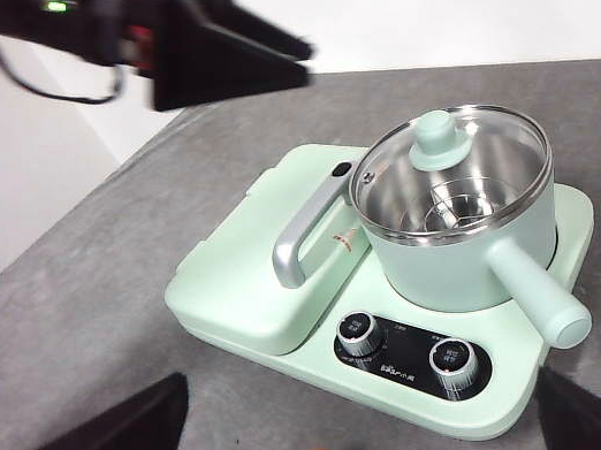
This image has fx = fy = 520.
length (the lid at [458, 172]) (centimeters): 15.0
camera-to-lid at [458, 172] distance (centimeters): 41.1
